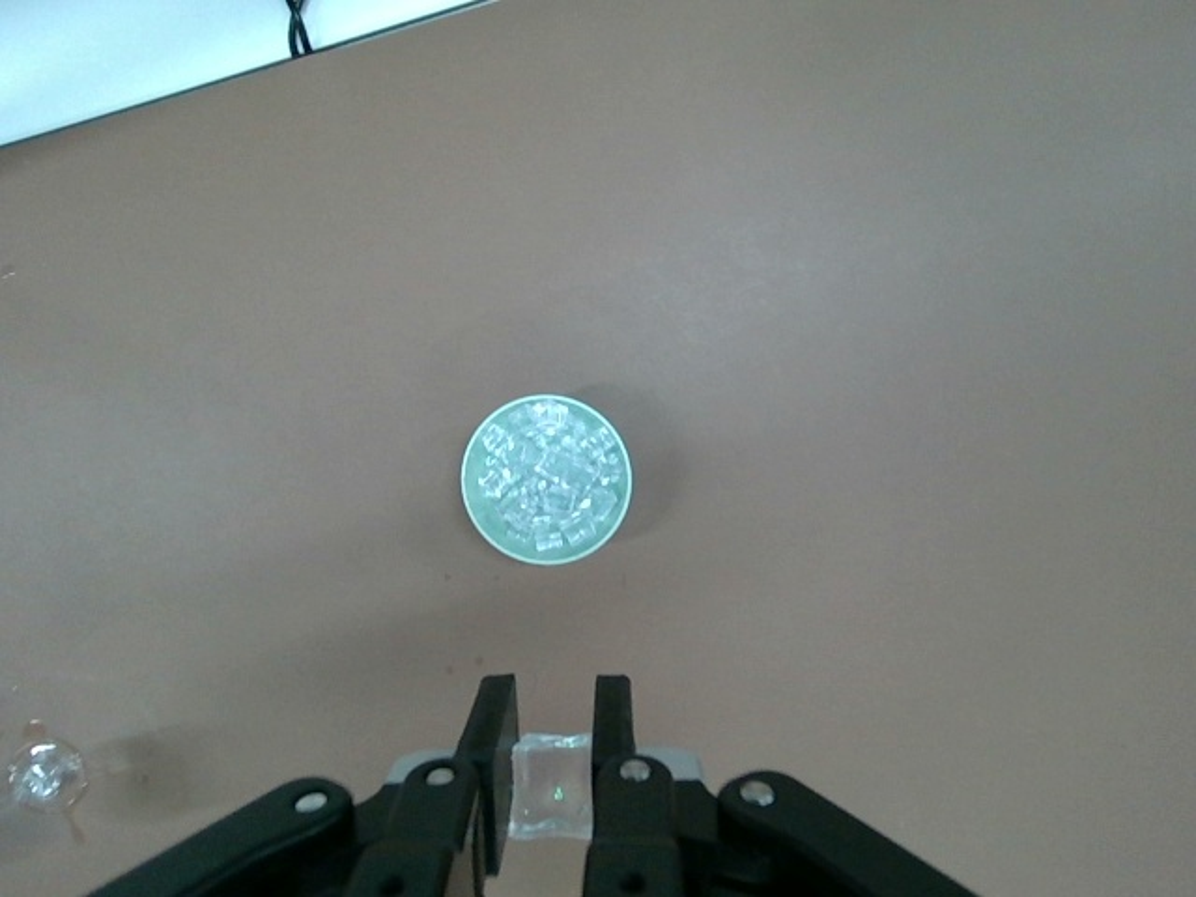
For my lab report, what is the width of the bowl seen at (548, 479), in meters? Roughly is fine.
around 0.14 m
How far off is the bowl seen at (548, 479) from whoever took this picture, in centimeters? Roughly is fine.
around 58 cm
